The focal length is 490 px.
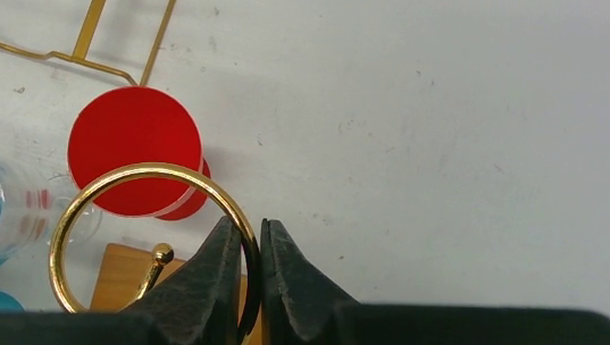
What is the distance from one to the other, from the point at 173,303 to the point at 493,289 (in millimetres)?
463

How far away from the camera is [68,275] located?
0.44m

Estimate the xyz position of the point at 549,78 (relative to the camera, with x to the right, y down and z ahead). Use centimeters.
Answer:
(24.4, -9.5, 51.7)

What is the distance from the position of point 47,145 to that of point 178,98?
134mm

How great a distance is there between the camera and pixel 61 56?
41.5 centimetres

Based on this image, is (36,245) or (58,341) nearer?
(58,341)

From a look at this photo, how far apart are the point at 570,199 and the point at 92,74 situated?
48.4 centimetres

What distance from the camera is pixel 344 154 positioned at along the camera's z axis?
0.48m

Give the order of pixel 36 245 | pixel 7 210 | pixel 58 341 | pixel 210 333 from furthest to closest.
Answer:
1. pixel 36 245
2. pixel 7 210
3. pixel 210 333
4. pixel 58 341

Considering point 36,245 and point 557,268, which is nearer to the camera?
point 36,245

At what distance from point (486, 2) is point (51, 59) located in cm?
44.1

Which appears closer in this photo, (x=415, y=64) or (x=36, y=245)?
(x=36, y=245)

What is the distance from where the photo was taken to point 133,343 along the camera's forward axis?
37 mm

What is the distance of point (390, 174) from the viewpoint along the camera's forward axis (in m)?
0.49

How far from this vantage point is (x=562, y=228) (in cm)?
50.2

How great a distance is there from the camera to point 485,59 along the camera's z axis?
51.1 cm

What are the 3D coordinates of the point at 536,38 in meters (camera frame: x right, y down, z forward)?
(0.234, -0.137, 0.520)

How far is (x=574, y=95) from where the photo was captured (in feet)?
1.70

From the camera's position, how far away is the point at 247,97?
0.48 m

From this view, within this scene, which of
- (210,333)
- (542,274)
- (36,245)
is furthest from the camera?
(542,274)

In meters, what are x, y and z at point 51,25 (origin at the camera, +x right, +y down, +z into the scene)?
(-0.250, -0.145, 0.461)

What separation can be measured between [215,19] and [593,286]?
450mm

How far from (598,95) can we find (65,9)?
0.54 m
